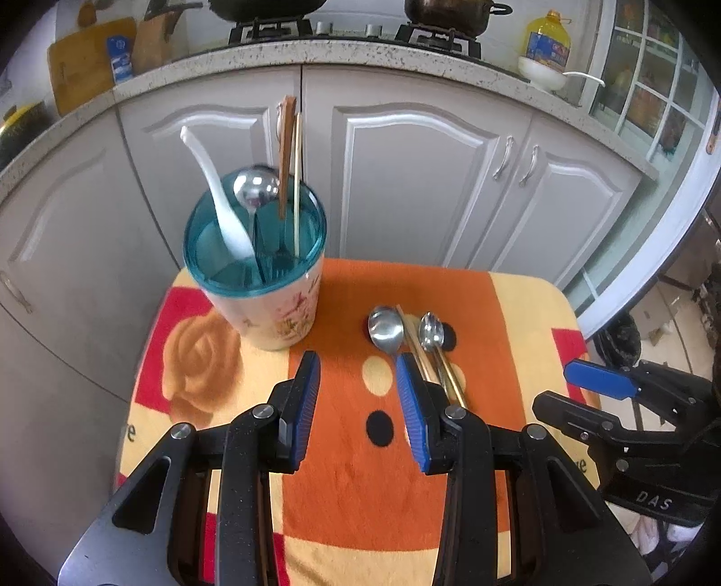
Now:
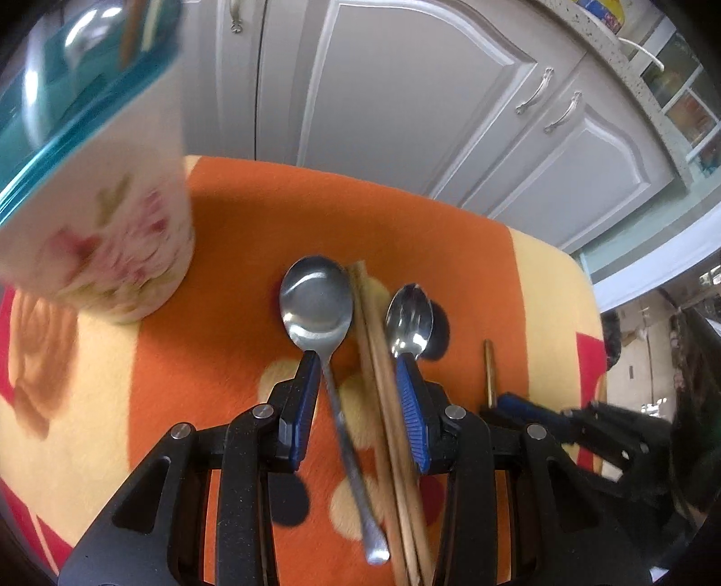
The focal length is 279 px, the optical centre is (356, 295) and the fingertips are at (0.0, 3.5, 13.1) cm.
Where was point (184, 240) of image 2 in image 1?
[312, 303]
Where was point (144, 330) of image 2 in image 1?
[292, 353]
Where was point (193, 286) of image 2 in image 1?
[316, 327]
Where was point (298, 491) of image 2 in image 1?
[386, 424]
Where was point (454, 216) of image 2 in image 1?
[452, 273]
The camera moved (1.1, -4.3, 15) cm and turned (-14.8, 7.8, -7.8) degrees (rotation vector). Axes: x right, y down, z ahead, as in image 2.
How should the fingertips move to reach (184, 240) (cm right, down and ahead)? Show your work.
Same point in image 1: (312, 303)
Lens distortion: too large to triangulate
Depth by eye ≈ 12.0 cm
Right of the camera ≈ -8.7 cm
Down from the camera ≈ -2.8 cm
Offset = (right, down, depth) − fingertips = (-8.7, -2.8, 12.0) − (0.0, 3.5, 13.1) = (-8.7, -6.3, -1.1) cm
Between the fingers? no
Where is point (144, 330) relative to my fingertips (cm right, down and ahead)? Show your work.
Same point in image 1: (292, 353)
Lens distortion: too large to triangulate
Depth by eye ≈ 12.0 cm
Right of the camera ≈ -11.7 cm
Down from the camera ≈ 2.0 cm
Offset = (right, down, depth) − fingertips = (-11.7, 2.0, 12.0) − (0.0, 3.5, 13.1) = (-11.7, -1.5, -1.1) cm
Between the fingers? no
